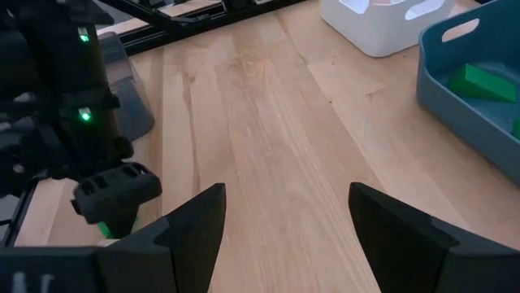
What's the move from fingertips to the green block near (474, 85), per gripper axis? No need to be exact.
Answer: right by 9 inches, up by 1 inch and forward by 8 inches
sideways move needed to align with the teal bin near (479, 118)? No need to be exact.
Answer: right by 7 inches
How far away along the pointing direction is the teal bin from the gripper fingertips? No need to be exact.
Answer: about 5 inches
